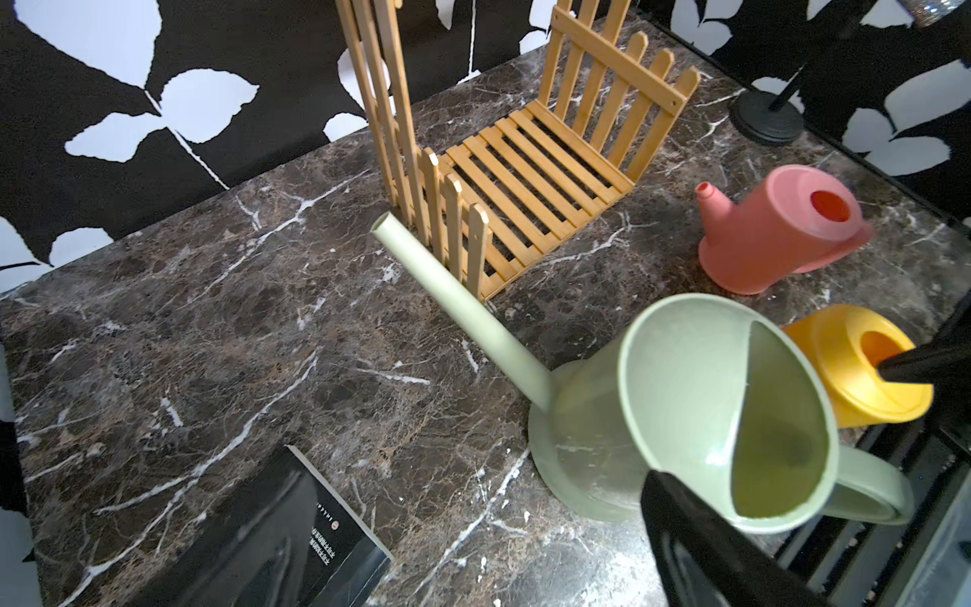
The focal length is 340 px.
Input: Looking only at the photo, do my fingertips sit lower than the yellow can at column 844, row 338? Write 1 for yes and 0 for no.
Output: 1
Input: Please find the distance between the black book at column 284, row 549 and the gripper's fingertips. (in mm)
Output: 48 millimetres
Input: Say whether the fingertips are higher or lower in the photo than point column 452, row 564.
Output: higher
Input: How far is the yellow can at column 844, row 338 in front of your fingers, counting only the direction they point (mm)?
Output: 176 millimetres
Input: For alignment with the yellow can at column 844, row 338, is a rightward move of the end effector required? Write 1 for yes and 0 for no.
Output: 1
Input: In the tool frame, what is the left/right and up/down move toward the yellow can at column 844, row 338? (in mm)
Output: right by 309 millimetres; down by 72 millimetres
